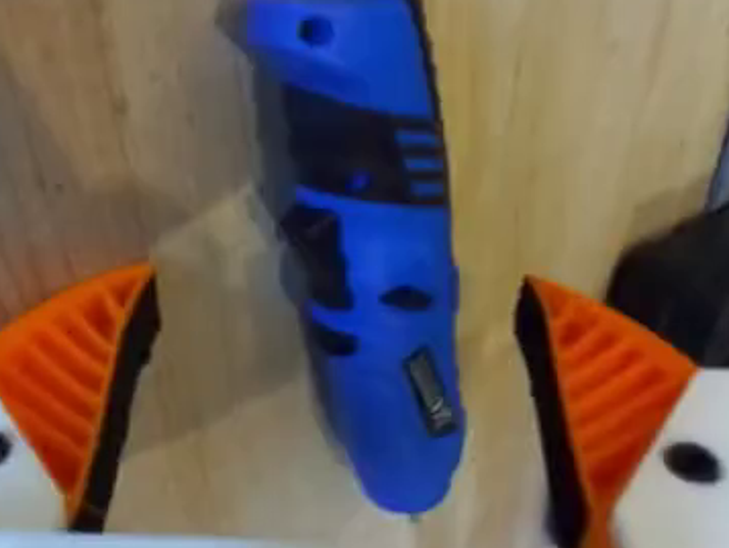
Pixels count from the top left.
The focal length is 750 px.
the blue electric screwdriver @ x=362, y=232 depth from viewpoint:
19.4 cm
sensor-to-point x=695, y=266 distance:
36.8 cm
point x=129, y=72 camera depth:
16.6 cm
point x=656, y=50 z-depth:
31.1 cm
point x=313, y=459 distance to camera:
28.9 cm
